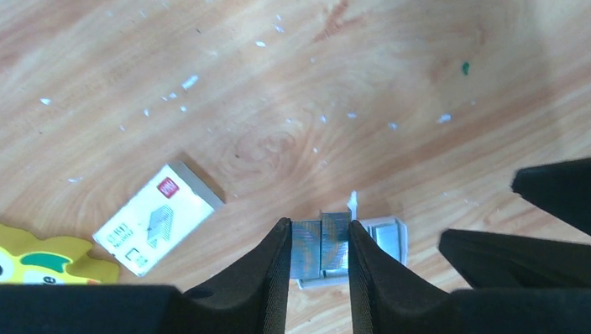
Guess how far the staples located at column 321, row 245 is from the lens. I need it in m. Its depth is about 0.147m.
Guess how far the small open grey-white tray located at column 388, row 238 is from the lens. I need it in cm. Close to 18.2cm.
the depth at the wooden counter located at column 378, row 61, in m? About 0.173m.
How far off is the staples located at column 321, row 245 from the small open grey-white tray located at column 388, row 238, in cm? I'd say 5.0cm.
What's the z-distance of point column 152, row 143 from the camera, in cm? 18.6cm from the camera.
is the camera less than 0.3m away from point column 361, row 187 yes
